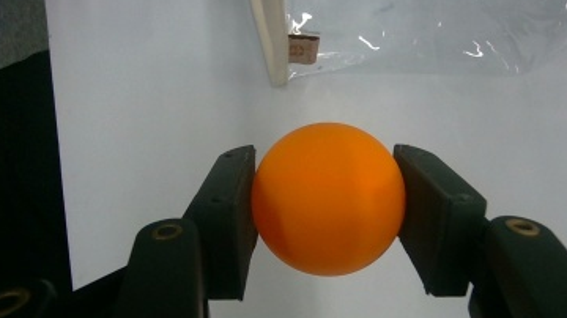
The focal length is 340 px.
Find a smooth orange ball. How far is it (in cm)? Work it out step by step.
Pixel: (329, 186)
Opposite edges: (252, 199), (403, 199)
Apparent size = 403 − 252 = 151 px
Physical size ≈ 4.2 cm
Depth = focal length × physical size ÷ apparent size = 340 × 4.2 ÷ 151 = 9.5 cm
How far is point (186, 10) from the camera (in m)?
0.250
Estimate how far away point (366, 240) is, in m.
0.090
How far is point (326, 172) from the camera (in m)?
0.091
